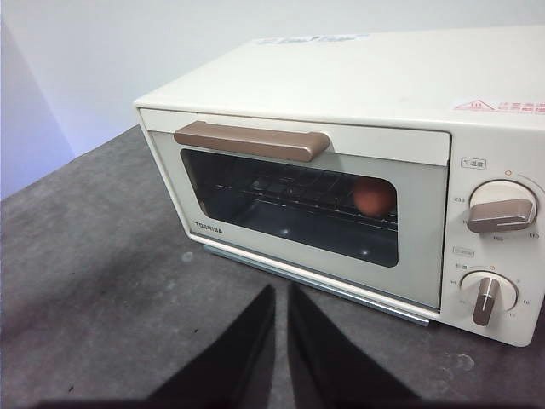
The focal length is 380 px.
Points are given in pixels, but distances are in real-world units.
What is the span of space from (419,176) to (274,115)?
0.112m

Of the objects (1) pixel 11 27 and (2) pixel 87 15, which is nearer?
(2) pixel 87 15

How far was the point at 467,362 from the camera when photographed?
0.312 meters

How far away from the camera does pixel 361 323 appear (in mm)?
360

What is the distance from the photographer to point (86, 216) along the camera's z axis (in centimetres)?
60.7

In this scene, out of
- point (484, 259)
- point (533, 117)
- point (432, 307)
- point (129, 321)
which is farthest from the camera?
point (129, 321)

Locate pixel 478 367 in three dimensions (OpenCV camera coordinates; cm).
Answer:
(15.8, 13.1, 30.7)

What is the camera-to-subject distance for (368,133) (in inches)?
9.97

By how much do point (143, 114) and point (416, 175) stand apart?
0.854 feet

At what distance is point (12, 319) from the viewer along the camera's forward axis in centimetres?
44.2

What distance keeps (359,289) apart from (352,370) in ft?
0.948

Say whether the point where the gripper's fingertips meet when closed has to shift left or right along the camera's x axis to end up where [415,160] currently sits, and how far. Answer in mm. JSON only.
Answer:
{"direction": "right", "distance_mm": 86}

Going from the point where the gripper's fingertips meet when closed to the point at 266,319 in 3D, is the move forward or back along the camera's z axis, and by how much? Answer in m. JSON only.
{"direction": "back", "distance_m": 0.028}

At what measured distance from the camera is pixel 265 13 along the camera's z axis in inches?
27.69

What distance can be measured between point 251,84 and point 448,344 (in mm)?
283

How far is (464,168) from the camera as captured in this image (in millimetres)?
231

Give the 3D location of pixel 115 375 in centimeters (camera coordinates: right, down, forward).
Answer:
(-15.3, 16.0, 35.9)

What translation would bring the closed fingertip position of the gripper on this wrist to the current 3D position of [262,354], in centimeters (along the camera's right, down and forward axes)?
(-0.5, 0.6, -3.3)

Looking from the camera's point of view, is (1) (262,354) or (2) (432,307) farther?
(2) (432,307)

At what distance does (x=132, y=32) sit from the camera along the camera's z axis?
0.872 metres

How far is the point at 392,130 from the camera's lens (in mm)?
243

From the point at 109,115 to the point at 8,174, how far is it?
32.1 cm

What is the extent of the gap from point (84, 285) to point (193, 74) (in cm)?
28.6

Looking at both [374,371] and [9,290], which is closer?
[374,371]

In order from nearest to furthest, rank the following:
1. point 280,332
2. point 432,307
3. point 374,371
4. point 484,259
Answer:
1. point 374,371
2. point 484,259
3. point 432,307
4. point 280,332

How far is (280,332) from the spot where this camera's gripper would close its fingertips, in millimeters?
262

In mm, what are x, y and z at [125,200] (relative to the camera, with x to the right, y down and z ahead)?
(-249, -4, 624)
